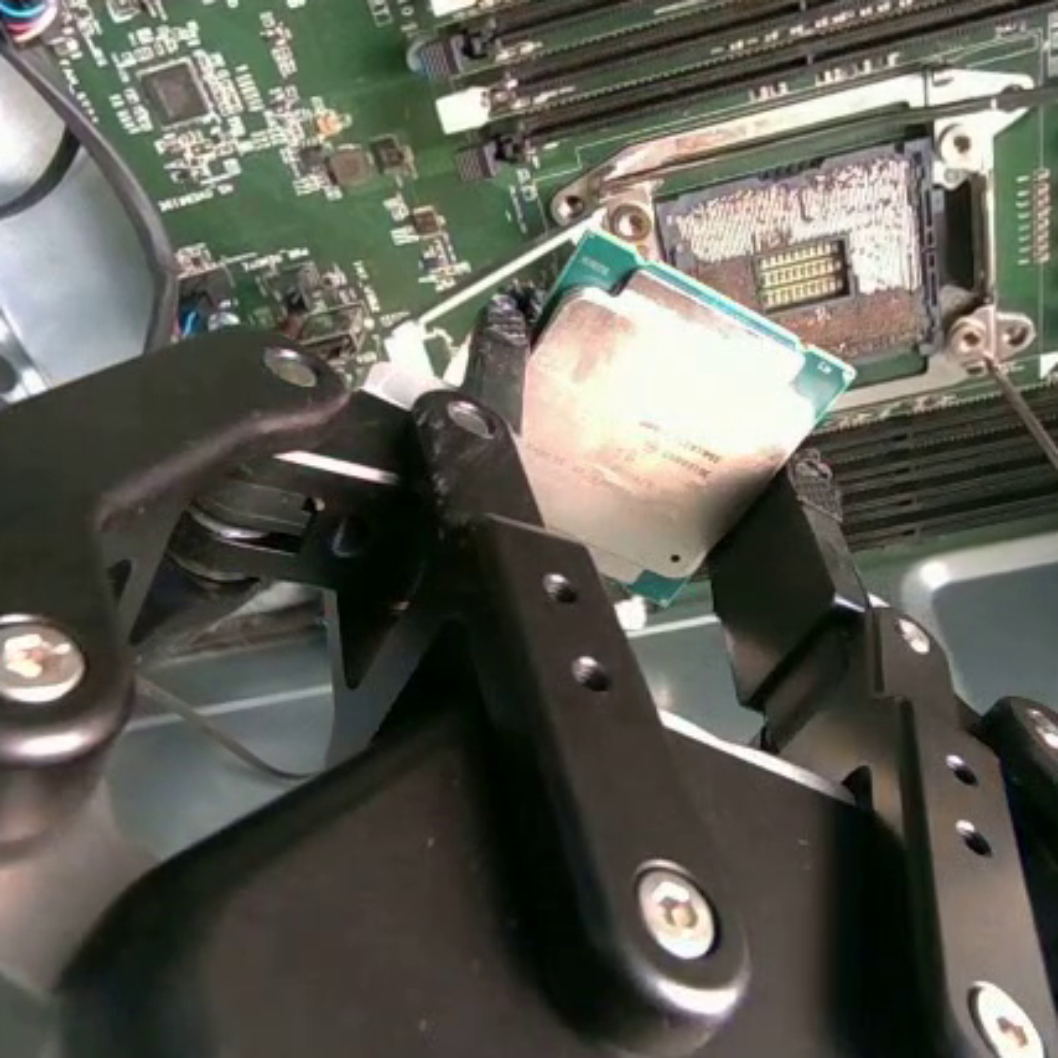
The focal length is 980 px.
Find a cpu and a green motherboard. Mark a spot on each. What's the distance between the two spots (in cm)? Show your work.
Cpu: pixel (682, 405), depth: about 14.4 cm
Green motherboard: pixel (281, 50), depth: about 19.8 cm
Difference across the image: about 10.8 cm
Depth difference = 19.8 - 14.4 = 5.4 cm
Straight-line distance = sqrt(difference across the image^2 + depth difference^2) = sqrt(10.8^2 + 5.4^2) = 12.1 cm
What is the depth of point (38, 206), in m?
0.228
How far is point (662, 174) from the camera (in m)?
0.209
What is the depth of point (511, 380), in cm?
13.7
